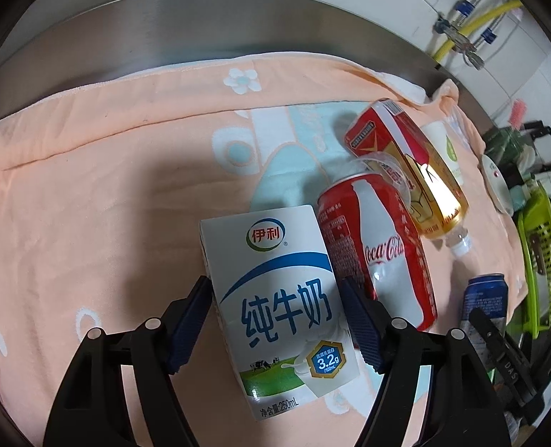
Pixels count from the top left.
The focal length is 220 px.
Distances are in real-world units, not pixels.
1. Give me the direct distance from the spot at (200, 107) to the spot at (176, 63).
83 millimetres
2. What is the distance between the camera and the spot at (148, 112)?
155 millimetres
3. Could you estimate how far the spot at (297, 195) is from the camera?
178 millimetres
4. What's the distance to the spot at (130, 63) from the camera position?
149 millimetres
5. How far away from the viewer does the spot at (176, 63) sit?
181 millimetres
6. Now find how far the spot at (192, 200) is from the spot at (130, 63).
181 millimetres
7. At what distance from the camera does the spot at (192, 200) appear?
151 millimetres
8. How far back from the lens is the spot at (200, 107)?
175 millimetres
